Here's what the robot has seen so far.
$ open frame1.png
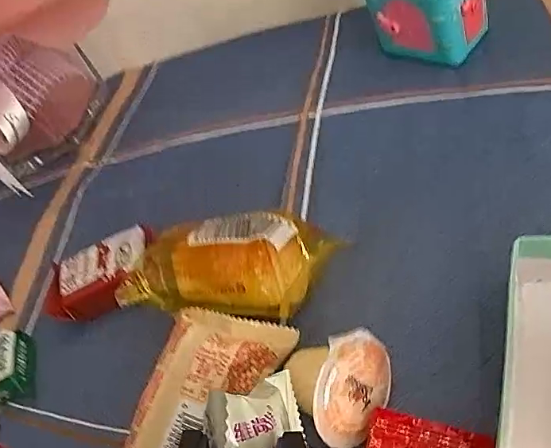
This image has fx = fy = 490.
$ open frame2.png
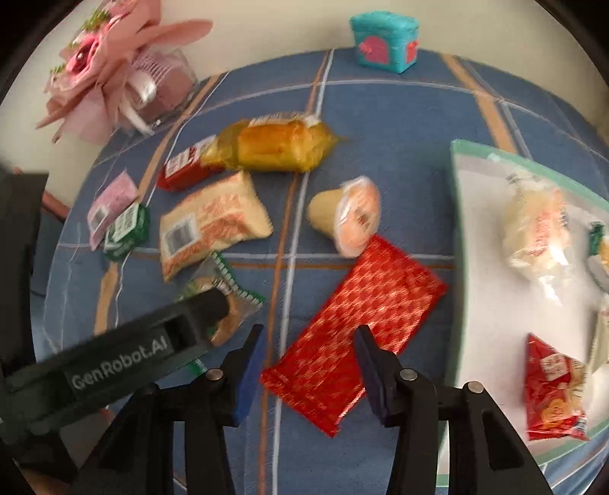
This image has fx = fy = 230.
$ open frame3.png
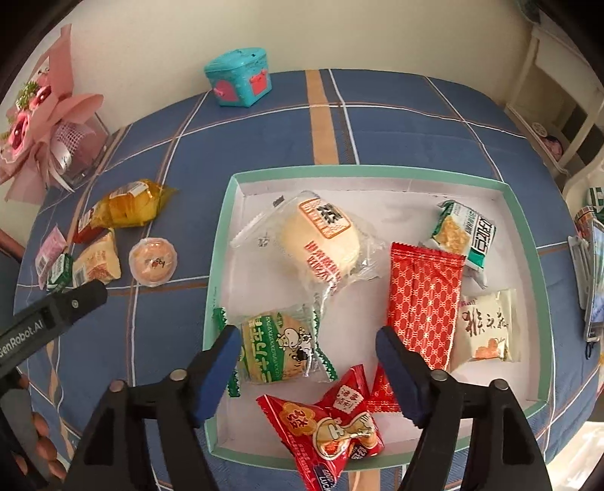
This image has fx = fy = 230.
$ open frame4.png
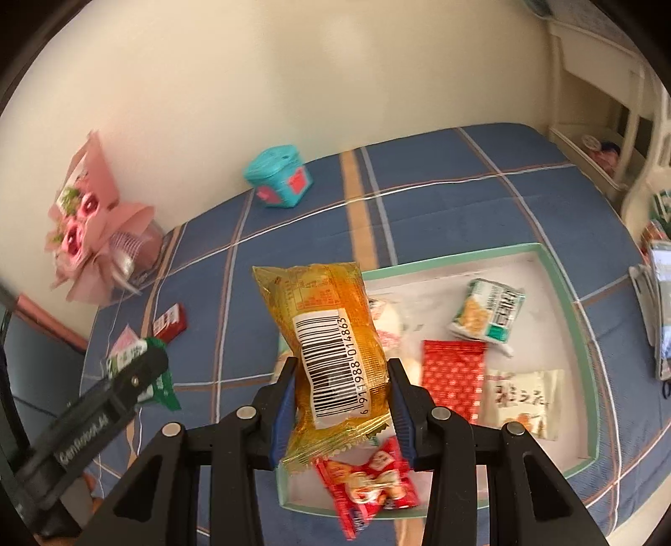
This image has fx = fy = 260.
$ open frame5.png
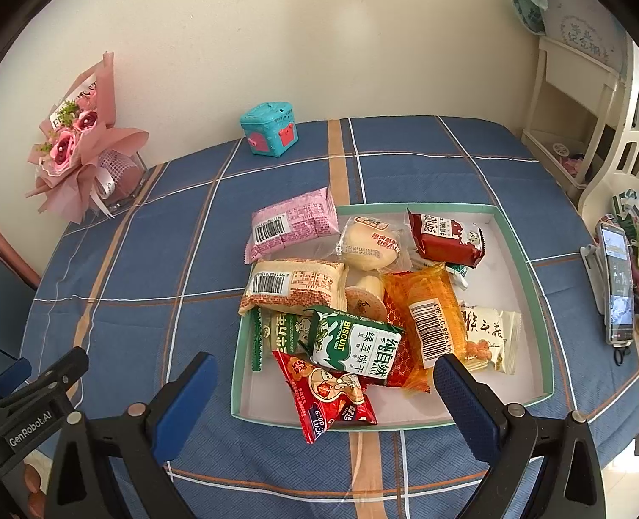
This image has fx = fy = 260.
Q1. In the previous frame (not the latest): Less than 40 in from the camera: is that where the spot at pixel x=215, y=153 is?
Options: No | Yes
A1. Yes

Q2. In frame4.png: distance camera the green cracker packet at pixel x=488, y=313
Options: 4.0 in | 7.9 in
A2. 7.9 in

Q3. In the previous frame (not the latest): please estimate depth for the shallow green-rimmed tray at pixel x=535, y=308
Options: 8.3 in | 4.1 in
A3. 8.3 in

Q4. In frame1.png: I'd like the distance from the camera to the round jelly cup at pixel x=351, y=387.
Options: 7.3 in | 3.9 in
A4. 7.3 in

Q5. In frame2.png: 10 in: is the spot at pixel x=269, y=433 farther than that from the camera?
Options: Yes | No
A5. No

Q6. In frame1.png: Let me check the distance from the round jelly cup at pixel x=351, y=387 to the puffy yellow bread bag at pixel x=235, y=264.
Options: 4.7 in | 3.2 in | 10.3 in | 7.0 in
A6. 3.2 in

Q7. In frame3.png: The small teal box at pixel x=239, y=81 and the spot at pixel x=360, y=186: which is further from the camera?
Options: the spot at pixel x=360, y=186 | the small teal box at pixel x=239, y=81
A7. the small teal box at pixel x=239, y=81

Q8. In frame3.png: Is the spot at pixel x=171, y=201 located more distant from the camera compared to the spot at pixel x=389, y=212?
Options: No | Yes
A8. Yes

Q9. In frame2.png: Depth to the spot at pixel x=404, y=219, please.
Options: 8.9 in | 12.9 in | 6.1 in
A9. 6.1 in

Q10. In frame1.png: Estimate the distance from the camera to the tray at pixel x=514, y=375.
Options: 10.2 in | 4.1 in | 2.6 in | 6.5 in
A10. 6.5 in

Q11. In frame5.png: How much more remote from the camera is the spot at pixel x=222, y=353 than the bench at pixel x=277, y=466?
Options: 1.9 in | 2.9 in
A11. 2.9 in

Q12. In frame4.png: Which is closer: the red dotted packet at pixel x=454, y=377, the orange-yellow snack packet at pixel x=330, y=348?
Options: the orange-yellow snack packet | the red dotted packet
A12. the orange-yellow snack packet

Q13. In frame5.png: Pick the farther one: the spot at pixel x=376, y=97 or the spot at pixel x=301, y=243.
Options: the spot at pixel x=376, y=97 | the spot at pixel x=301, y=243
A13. the spot at pixel x=376, y=97

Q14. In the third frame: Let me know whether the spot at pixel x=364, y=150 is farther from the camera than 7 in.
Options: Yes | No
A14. Yes

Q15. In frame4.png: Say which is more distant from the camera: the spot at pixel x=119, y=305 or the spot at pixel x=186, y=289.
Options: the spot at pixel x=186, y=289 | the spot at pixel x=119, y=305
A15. the spot at pixel x=119, y=305

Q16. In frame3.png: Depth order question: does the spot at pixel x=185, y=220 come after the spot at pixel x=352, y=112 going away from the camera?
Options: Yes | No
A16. No

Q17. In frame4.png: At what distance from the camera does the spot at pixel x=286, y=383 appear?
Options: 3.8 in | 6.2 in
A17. 3.8 in

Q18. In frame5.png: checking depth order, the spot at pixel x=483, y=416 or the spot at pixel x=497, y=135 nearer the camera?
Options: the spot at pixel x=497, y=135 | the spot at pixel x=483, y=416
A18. the spot at pixel x=483, y=416

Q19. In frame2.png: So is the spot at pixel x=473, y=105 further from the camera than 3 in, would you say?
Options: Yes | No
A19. Yes

